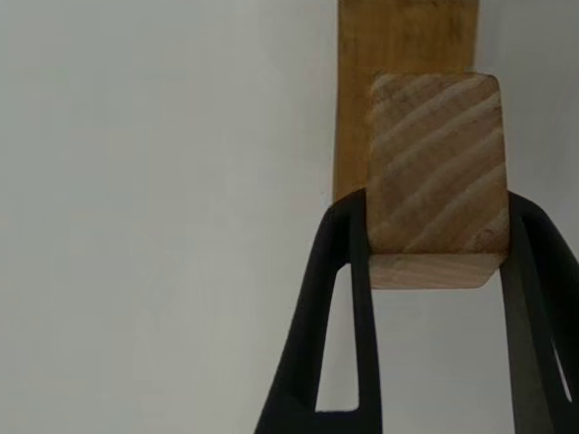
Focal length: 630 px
What distance separates the arched block at (402, 25) from the camera?
a: 0.126m
b: 0.189m
=> a
distance from camera to the white worktop at (1, 222)?
a: 0.228m
b: 0.966m
c: 0.469m
=> a
Find the depth of the rectangular block at (438, 171).
a: 0.201m
b: 0.112m
=> b
Depth to the spot at pixel (144, 399), please.
a: 0.123m
b: 0.255m
c: 0.177m
=> b
Work out how far the spot at pixel (407, 148) is from the camera's viewpoint.
a: 0.191m
b: 0.068m
c: 0.114m
d: 0.321m
=> c
Distance of the spot at pixel (6, 88) from the lens?
a: 0.107m
b: 0.205m
c: 0.394m
d: 0.056m
=> b
Now determine: the spot at pixel (52, 369) or the spot at pixel (434, 89), which is farther from the camera?
a: the spot at pixel (434, 89)
b: the spot at pixel (52, 369)
=> b
